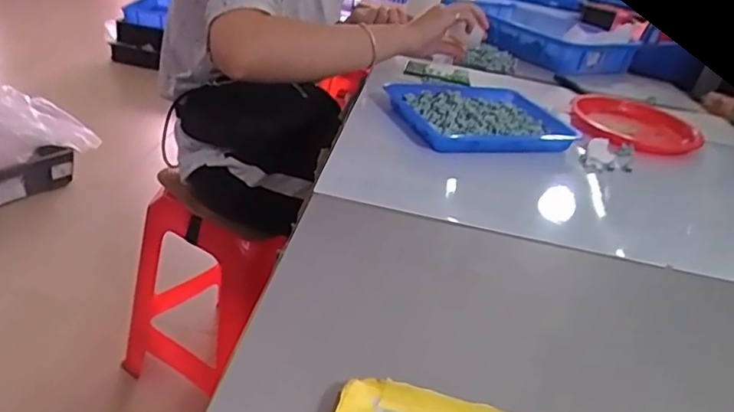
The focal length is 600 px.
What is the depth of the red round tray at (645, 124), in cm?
88.8
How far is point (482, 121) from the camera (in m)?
0.774
